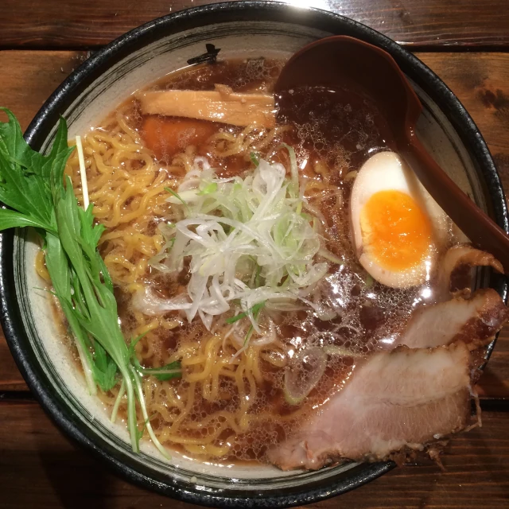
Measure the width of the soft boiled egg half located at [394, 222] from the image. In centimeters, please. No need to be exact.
4 cm
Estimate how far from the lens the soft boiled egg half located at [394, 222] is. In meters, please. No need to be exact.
0.26 m
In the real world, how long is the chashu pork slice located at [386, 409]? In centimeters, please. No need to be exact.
8 cm
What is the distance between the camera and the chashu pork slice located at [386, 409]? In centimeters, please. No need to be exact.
24 cm
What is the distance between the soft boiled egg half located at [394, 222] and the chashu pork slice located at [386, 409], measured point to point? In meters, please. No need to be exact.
0.08 m
